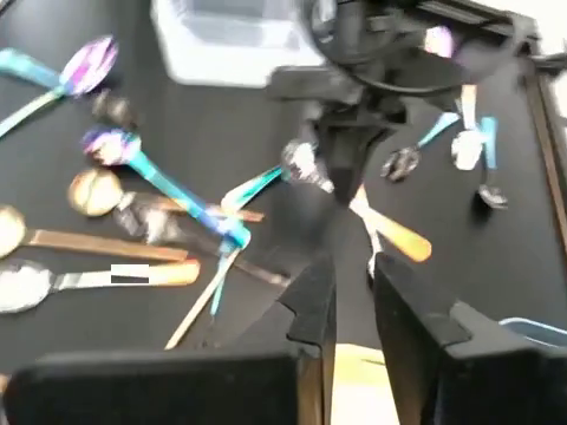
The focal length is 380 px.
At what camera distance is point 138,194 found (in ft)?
1.282

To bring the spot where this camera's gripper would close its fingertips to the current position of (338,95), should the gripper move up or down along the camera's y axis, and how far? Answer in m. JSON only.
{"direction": "up", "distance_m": 0.090}

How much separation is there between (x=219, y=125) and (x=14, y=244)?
22.5 cm

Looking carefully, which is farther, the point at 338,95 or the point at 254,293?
the point at 254,293

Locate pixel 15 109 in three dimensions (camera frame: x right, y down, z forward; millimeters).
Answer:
(-272, -106, 415)

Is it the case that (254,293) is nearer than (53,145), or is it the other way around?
(254,293)

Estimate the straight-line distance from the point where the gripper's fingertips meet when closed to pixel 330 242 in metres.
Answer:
0.293

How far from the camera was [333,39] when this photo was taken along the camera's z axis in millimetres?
291

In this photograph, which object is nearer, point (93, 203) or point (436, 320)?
point (436, 320)

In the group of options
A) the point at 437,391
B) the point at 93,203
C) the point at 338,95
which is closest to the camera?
the point at 437,391

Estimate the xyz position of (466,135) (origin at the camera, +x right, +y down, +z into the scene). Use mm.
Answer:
(245, -104, 495)

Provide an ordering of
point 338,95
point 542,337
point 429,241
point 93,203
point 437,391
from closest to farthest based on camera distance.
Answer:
point 437,391 → point 338,95 → point 542,337 → point 93,203 → point 429,241

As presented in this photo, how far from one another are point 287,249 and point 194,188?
0.115 m

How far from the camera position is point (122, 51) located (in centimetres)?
47.8

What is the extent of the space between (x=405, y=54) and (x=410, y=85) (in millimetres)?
25

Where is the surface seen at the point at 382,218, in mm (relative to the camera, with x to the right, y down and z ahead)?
(111, 7, 424)

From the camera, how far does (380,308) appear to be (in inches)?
3.61

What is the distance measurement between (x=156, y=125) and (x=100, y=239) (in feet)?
0.463

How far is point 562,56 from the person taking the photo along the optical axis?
58.6 centimetres

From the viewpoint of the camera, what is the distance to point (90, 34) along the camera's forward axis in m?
0.482

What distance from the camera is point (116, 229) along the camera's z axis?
0.370 metres

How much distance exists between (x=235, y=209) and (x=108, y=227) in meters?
0.118

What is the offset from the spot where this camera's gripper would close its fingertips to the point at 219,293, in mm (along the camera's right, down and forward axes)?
(-78, 55, 246)

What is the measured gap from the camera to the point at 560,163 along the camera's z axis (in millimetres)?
501

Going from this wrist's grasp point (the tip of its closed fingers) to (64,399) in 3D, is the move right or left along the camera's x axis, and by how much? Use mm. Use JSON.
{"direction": "left", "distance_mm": 41}

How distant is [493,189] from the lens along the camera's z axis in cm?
45.8

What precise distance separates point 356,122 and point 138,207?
0.228 m
